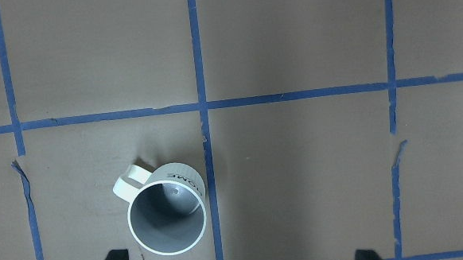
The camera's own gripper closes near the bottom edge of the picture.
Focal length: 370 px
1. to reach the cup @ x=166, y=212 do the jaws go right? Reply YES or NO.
NO.
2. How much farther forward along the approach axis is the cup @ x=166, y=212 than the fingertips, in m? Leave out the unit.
0.285
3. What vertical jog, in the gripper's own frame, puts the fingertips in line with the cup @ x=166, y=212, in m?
0.078 down
